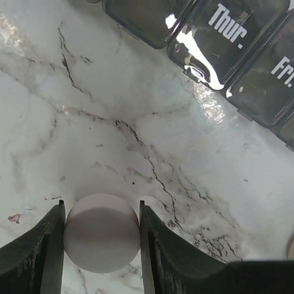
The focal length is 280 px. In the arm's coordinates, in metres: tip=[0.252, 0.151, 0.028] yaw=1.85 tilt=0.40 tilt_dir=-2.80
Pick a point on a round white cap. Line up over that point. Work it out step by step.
Round white cap: pixel (101, 231)
Going straight down, the gripper lands at: (104, 211)
Error right in the image ≈ 0.000 m
Error up in the image ≈ -0.001 m
Image right, in the arm's axes = (cos(yaw), sin(yaw)) = (cos(1.85), sin(1.85)) = (-0.276, 0.961)
Image up, in the arm's axes = (-sin(yaw), cos(yaw)) = (-0.961, -0.276)
Move = error right * image right + error up * image up = 0.000 * (-0.276, 0.961) + (-0.001) * (-0.961, -0.276) = (0.001, 0.000) m
New position = tip + move = (0.252, 0.151) + (0.001, 0.000) = (0.253, 0.151) m
Length of the move = sqrt(0.001^2 + 0.000^2) = 0.001 m
Lined up to begin with (within 0.02 m)? 0.001 < 0.02, so yes
